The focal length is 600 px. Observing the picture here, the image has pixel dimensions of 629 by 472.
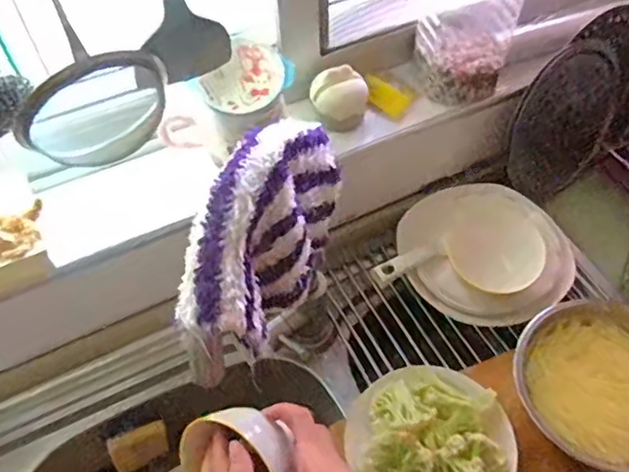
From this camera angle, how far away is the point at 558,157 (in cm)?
84.6

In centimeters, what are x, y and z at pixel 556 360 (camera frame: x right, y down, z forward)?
(26.9, 13.8, 64.5)

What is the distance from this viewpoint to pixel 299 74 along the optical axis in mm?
703

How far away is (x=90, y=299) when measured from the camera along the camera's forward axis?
720 millimetres

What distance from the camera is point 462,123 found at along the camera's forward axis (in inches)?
31.77

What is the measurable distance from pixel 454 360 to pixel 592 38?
453 millimetres

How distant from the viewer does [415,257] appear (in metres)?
0.74

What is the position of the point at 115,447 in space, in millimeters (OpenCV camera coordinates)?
(-238, 255, 711)

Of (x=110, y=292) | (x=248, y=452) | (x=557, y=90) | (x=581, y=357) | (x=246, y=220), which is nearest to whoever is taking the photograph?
(x=246, y=220)

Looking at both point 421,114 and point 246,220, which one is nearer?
point 246,220

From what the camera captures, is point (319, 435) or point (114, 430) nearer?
point (319, 435)

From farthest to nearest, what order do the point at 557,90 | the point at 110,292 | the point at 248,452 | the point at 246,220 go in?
the point at 557,90, the point at 110,292, the point at 248,452, the point at 246,220

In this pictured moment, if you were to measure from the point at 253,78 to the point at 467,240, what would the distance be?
315 millimetres

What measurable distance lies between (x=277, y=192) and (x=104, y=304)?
0.41m

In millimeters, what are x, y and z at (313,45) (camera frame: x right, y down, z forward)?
(1, -212, 690)

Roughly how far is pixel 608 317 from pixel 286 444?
42.6 cm

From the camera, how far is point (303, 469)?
0.46 metres

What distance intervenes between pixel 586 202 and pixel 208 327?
67.0 cm

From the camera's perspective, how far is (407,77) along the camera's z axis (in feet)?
2.53

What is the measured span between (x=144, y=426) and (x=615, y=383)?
0.55 m

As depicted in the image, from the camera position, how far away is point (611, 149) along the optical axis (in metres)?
0.83

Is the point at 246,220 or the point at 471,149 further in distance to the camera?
the point at 471,149

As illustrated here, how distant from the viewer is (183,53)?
53.7 centimetres
